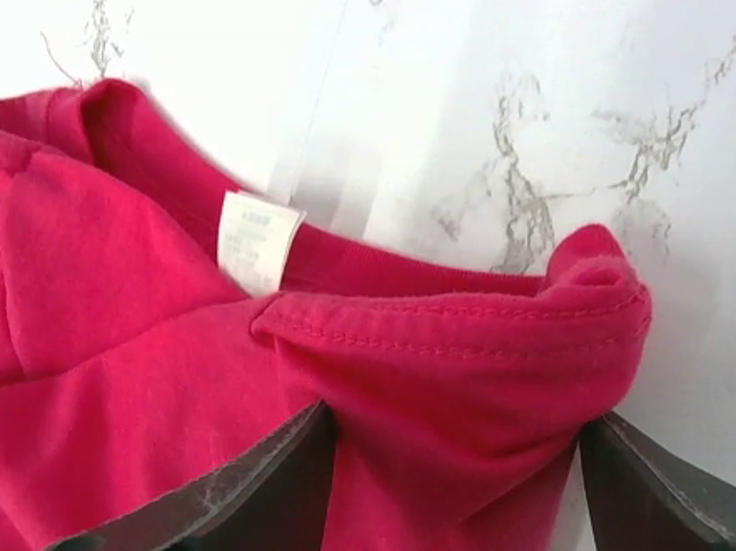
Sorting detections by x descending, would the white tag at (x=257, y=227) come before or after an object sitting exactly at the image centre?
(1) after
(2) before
(1) after
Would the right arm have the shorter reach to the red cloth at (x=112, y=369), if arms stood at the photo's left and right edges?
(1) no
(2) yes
(1) no
